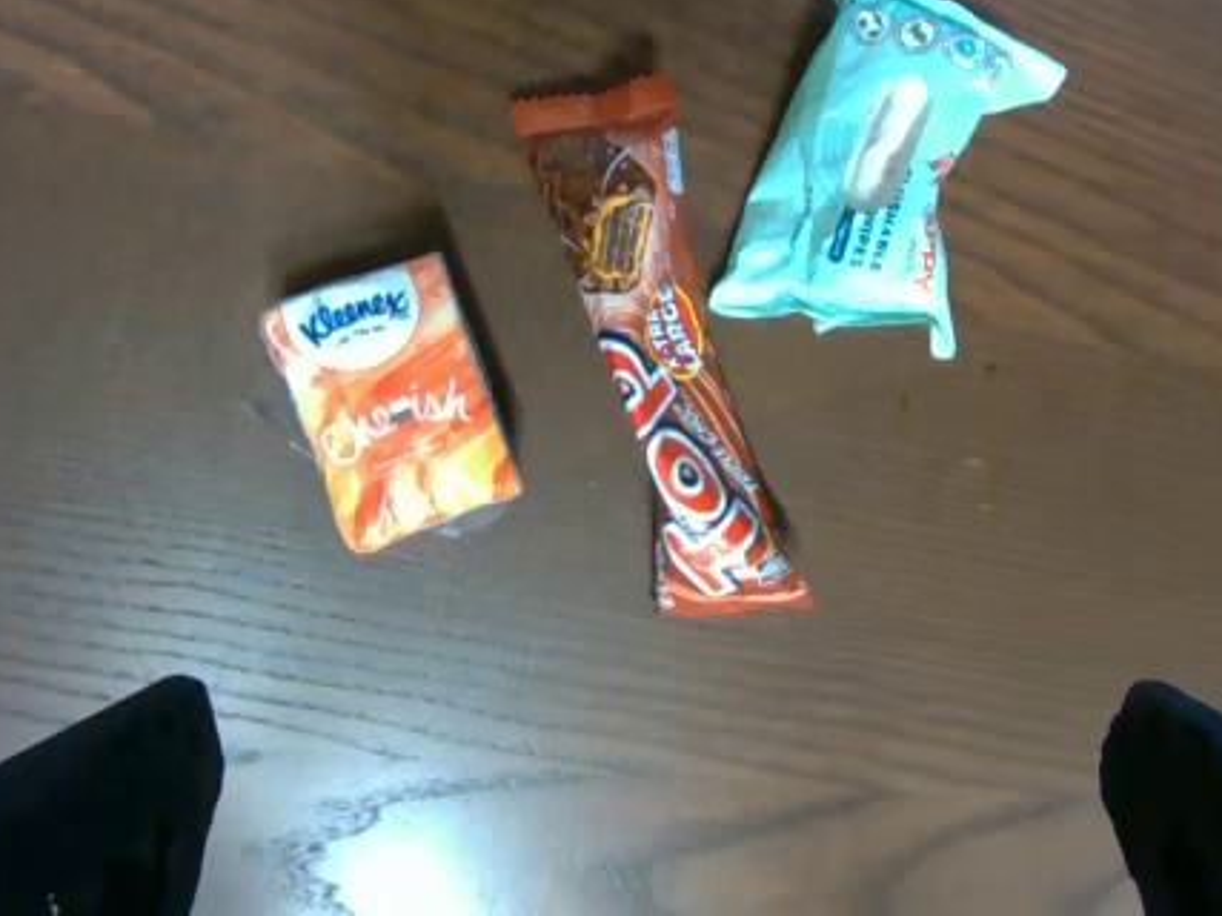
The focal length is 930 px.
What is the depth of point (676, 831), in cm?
32.5
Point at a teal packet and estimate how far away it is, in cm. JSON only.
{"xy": [917, 70], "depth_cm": 28.2}
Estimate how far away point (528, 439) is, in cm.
30.1
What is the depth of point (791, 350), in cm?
32.4
